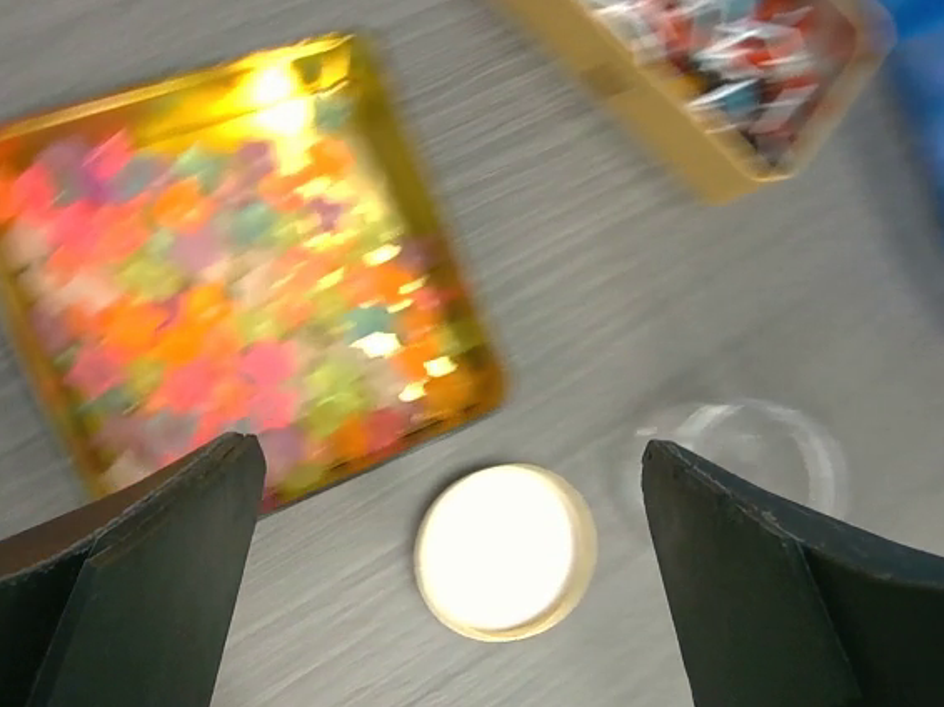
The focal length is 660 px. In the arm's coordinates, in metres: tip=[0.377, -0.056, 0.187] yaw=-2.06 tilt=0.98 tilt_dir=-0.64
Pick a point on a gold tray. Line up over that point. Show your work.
Gold tray: pixel (135, 324)
Going straight down, the gripper lands at: (377, 439)
Offset right in the picture ≈ -0.105 m
Offset up in the picture ≈ 0.050 m
Picture right, in the arm's axes = (cos(yaw), sin(yaw)) = (cos(-2.06), sin(-2.06)) = (-0.470, -0.883)
Picture up, in the arm's axes = (-sin(yaw), cos(yaw)) = (0.883, -0.470)
Move = offset right · picture right + offset up · picture up = -0.105 · (-0.470, -0.883) + 0.050 · (0.883, -0.470) = (0.093, 0.069) m
Goal = tip + move = (0.377, -0.056) + (0.093, 0.069) = (0.470, 0.013) m
Length of the move = √(0.093² + 0.069²) = 0.116 m
Lined up before moving (within 0.02 m)? 0.116 ≥ 0.02, so no
